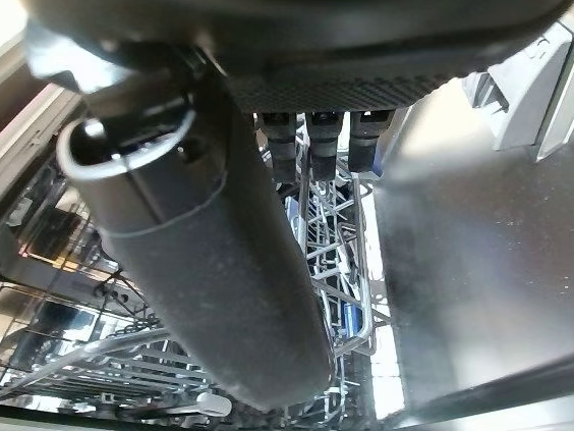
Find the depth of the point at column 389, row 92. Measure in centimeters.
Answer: Close to 6.6 centimeters.
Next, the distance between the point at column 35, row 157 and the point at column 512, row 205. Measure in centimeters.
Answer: About 41.6 centimeters, straight-line.
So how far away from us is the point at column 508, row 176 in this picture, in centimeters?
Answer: Estimated at 28.4 centimeters.
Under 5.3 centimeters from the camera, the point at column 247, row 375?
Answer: No
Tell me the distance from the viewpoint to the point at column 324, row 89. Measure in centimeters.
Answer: 6.6 centimeters or so.
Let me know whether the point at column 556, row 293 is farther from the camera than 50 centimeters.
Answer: No
